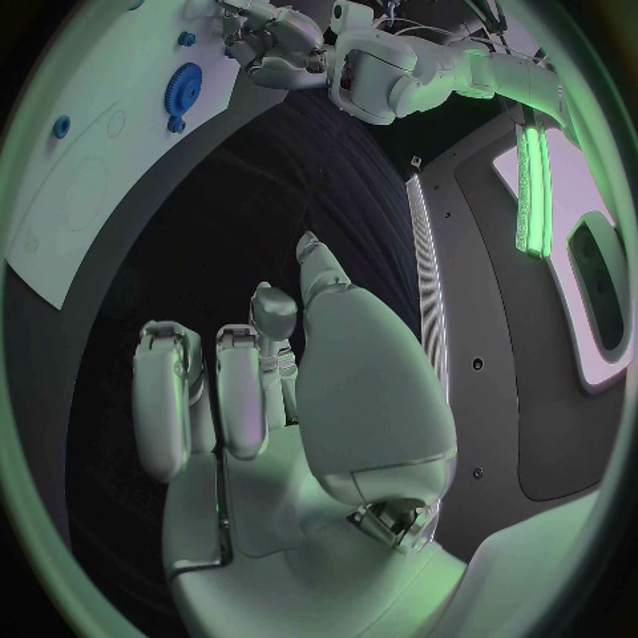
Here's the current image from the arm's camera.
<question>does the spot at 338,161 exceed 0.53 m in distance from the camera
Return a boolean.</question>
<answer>true</answer>
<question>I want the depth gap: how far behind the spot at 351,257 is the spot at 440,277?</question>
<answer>0.471 m</answer>
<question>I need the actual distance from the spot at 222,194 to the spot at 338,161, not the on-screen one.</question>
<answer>0.998 m</answer>
